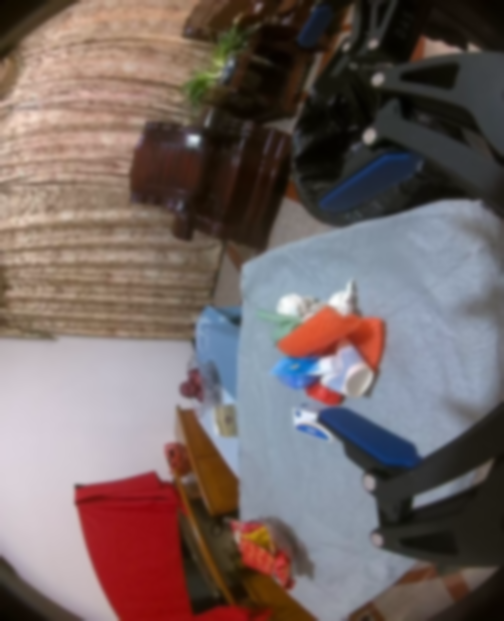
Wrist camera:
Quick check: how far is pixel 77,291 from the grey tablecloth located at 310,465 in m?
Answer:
2.54 m.
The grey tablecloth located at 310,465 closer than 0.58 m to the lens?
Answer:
Yes.
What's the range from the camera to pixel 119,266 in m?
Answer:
2.05 m.
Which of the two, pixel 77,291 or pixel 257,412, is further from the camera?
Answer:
Pixel 77,291.
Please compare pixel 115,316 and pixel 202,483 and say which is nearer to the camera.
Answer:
Pixel 202,483.
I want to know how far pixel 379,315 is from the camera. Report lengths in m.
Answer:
0.31 m.
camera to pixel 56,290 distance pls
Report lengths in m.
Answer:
1.85 m.
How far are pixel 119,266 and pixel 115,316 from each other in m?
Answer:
0.60 m.
